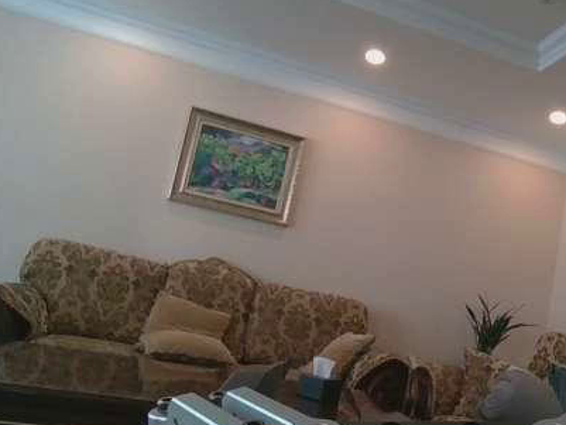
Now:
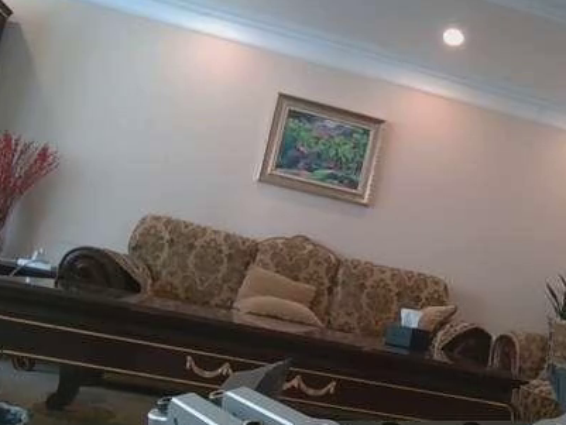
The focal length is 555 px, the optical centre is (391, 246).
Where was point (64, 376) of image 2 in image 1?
out of view
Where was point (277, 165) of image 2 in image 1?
[190, 184]
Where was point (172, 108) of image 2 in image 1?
[72, 120]
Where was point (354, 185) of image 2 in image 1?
[272, 205]
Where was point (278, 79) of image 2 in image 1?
[191, 92]
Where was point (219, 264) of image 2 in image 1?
[125, 292]
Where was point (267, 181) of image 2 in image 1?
[179, 200]
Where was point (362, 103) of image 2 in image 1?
[281, 119]
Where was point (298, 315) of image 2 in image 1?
[209, 351]
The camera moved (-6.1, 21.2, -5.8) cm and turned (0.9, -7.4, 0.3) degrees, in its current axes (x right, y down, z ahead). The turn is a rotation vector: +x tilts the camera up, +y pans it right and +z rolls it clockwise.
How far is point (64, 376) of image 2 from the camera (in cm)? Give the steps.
In image 1: out of view, so can't triangulate
Depth by eye ≈ 215.8 cm
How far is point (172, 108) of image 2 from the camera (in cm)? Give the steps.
In image 1: (72, 120)
Lens distortion: small
With the camera's turn undone = (72, 120) rotated by (-0.9, 7.4, -0.3) degrees = (162, 138)
Parallax in y = 138 − 108 = 30 px
Pixels from centre = 138 − 246 = -108 px
Depth = (focal length × move down − pixels from centre × move ahead) / parallax = (555 × 21.2 − (-108) × (-5.8)) / 30 = (11766 − 626.4) / 30 = 11139.6 / 30 = 371.3 cm
